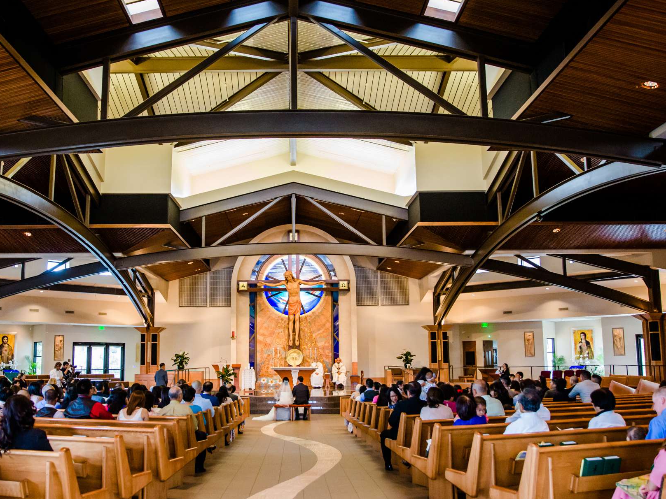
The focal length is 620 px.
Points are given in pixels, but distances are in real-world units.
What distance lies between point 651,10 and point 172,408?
609 cm

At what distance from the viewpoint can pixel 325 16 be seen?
22.7 ft

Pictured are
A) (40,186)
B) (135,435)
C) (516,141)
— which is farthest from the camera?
(40,186)

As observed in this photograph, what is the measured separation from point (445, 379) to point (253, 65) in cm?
1256

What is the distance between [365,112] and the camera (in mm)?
6263

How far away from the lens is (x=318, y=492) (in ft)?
20.9

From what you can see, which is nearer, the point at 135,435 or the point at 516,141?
the point at 135,435

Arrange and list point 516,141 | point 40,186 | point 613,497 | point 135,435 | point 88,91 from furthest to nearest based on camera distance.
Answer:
point 40,186 → point 88,91 → point 516,141 → point 135,435 → point 613,497

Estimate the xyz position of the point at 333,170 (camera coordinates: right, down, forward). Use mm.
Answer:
(-6, -2002, 15806)

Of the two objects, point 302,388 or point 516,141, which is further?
point 302,388

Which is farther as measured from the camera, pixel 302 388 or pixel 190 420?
pixel 302 388

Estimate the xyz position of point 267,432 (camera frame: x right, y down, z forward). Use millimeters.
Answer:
(-1280, 3577, 11826)

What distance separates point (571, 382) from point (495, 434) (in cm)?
864

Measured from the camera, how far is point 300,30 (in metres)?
9.85

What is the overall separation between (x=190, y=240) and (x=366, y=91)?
21.0ft

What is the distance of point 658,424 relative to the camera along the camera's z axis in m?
4.67

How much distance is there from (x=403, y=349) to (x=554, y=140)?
53.3 feet

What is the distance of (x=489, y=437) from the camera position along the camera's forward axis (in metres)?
4.75

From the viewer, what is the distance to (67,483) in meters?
3.86

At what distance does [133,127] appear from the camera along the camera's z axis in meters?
6.06

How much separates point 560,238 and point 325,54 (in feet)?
22.2

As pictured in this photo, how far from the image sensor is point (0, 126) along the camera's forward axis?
21.1 feet

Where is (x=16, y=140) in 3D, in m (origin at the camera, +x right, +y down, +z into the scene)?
(-3.22, -1.12, 6.09)
